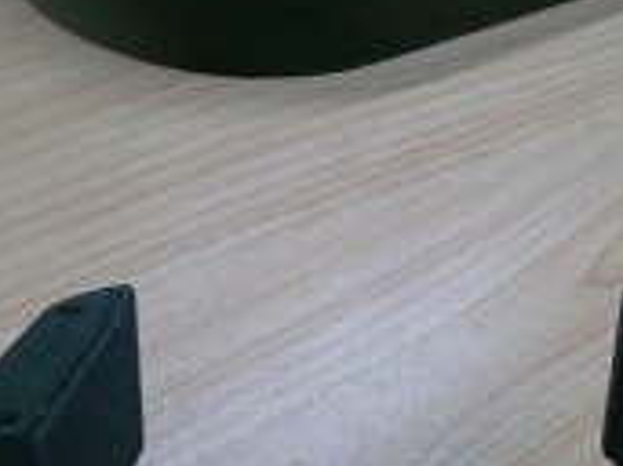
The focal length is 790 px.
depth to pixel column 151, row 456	13.8 cm
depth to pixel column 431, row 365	16.0 cm
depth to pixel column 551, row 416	15.5 cm
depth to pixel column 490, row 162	21.0 cm
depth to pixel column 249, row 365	15.5 cm
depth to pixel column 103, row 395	8.4 cm
